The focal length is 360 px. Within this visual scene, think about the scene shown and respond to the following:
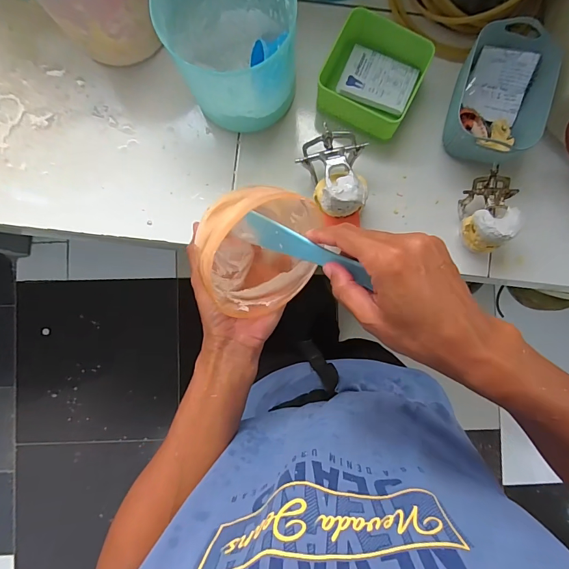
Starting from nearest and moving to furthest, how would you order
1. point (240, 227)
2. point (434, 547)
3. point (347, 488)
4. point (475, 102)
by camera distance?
point (434, 547)
point (347, 488)
point (240, 227)
point (475, 102)

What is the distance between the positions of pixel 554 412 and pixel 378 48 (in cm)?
54.3

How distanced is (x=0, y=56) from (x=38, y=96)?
0.083 m

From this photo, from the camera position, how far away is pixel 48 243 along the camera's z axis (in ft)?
4.735

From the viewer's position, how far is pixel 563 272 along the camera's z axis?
0.602 m

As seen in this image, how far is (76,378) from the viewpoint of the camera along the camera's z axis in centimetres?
143.1

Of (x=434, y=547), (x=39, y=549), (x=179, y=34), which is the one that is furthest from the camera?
(x=39, y=549)

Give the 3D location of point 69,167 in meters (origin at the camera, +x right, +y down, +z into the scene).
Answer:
(-0.319, -0.176, 0.579)

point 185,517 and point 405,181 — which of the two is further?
point 405,181

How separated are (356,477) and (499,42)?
1.947ft

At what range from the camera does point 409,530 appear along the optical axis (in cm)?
22.5

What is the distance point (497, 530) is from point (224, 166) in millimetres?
532

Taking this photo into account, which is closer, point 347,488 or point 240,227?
point 347,488

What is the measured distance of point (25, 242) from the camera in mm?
1386

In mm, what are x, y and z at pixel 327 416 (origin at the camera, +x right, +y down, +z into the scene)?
(43, 127, 347)

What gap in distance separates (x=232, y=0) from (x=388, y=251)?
47.7 centimetres

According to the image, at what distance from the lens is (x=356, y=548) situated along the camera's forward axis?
219 millimetres

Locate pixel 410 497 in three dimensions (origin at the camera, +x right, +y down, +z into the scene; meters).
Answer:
(0.094, 0.157, 0.260)

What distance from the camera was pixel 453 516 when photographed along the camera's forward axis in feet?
0.801

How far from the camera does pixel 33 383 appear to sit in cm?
142.8

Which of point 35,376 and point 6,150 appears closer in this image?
point 6,150

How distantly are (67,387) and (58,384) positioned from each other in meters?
0.034

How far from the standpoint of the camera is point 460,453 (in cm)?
33.5
